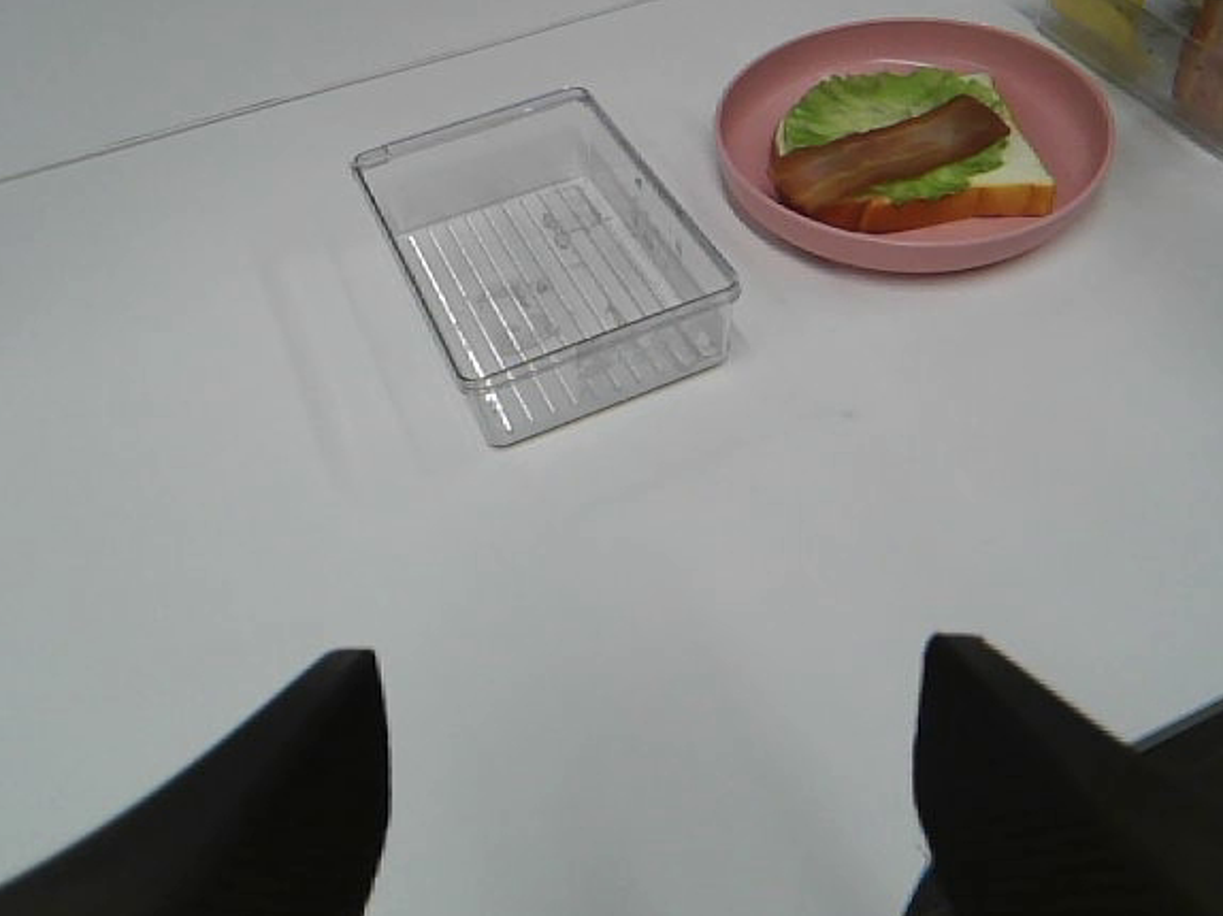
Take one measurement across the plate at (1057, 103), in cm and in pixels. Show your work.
Physical span: about 20.4 cm
Opposite edges: (716, 145), (1113, 145)
Span in the image = 1113 - 716 = 397 px
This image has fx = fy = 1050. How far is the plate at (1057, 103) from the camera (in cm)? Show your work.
Distance = focal length * physical span / span in the image = 1050 * 20.4 / 397 = 54.0 cm
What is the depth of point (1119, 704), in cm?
37.8
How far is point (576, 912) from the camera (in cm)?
34.3
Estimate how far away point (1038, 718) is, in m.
0.096
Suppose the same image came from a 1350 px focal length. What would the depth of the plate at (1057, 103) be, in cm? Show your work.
Distance = focal length * physical span / span in the image = 1350 * 20.4 / 397 = 69.4 cm
